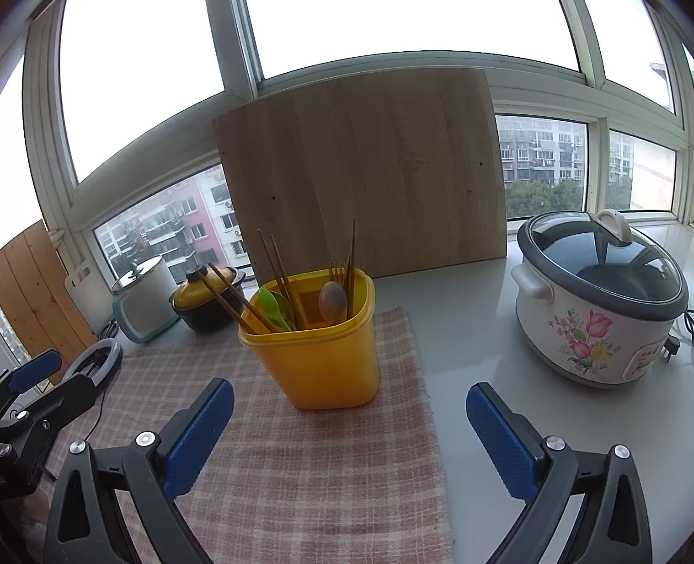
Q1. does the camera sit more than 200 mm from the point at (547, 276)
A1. Yes

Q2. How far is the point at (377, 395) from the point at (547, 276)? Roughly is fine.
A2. Approximately 249 mm.

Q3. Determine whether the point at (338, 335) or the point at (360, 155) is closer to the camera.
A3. The point at (338, 335), it seems.

